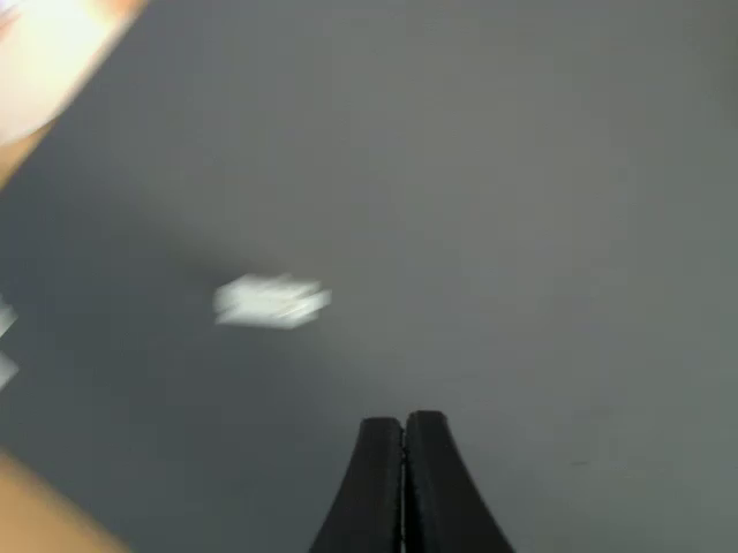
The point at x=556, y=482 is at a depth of 25.5 cm.
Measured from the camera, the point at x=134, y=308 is 24.7 cm away.
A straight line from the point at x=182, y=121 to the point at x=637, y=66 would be 15.7 cm long.
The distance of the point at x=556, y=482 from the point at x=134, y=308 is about 16.3 cm.
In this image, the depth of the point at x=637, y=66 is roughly 24.4 cm.
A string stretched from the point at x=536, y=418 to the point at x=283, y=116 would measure 14.0 cm.
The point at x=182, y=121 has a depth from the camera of 24.2 cm.
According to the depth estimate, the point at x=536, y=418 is 25.3 cm from the camera.
